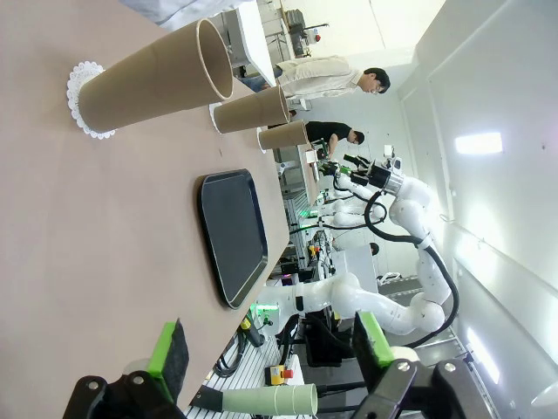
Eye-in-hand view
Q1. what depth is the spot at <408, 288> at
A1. roughly 4.15 m

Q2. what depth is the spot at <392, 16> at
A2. roughly 4.10 m

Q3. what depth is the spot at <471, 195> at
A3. roughly 3.10 m

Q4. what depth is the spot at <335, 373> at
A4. roughly 3.46 m

